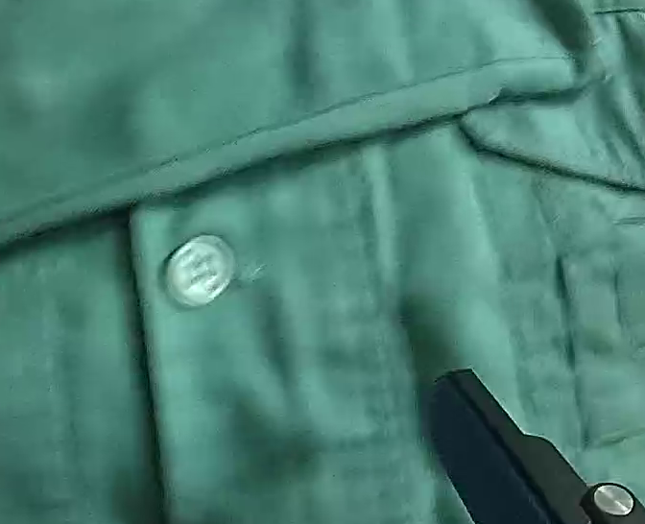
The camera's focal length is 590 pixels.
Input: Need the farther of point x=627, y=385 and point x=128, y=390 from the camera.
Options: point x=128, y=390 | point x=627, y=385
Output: point x=627, y=385
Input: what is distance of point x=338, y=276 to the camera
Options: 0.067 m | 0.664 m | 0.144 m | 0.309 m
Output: 0.144 m
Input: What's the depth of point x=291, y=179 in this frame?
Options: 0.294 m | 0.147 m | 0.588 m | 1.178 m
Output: 0.147 m
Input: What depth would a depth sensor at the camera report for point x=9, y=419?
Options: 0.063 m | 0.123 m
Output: 0.123 m
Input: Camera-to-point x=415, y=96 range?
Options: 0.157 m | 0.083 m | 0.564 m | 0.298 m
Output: 0.157 m
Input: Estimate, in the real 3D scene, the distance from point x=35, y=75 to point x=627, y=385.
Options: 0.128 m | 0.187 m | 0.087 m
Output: 0.187 m
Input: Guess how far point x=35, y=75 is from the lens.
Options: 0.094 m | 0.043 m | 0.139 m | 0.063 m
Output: 0.139 m
